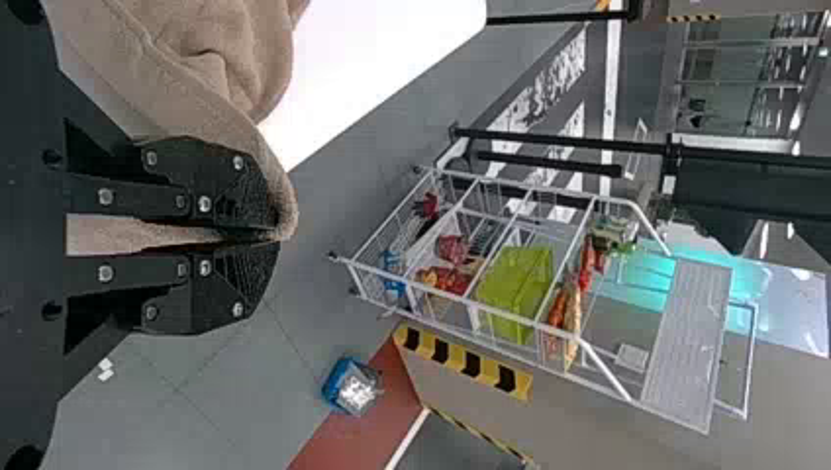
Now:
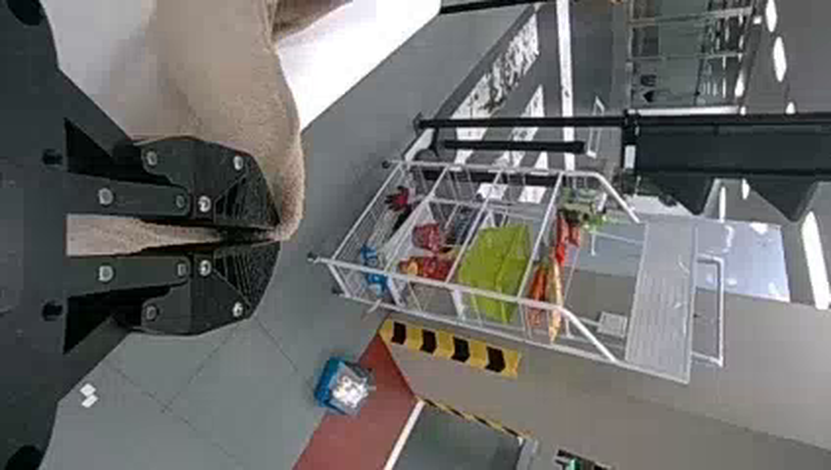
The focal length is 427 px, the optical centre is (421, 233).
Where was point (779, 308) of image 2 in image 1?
[816, 364]
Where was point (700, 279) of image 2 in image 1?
[731, 322]
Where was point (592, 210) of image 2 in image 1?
[622, 239]
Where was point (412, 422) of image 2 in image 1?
[416, 428]
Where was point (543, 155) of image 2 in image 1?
[578, 176]
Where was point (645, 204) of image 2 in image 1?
[680, 232]
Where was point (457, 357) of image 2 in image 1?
[467, 371]
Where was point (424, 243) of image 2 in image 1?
[445, 255]
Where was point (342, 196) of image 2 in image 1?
[369, 198]
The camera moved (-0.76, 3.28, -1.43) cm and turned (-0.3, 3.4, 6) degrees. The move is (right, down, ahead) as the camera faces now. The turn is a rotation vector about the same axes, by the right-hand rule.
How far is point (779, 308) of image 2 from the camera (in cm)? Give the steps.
Same point in image 1: (816, 364)
Lens distortion: small
Without the rotation = (816, 364) rotated by (0.3, -3.4, -6) degrees = (781, 316)
Shift in y = 316 − 308 = 8 px, too small to triangulate
Estimated depth ≈ 190.5 cm
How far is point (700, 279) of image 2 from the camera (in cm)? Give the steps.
Same point in image 1: (731, 322)
Lens distortion: small
Without the rotation = (731, 322) rotated by (0.3, -3.4, -6) degrees = (701, 286)
Shift in y = 286 − 279 = 7 px, too small to triangulate
Estimated depth ≈ 213.9 cm
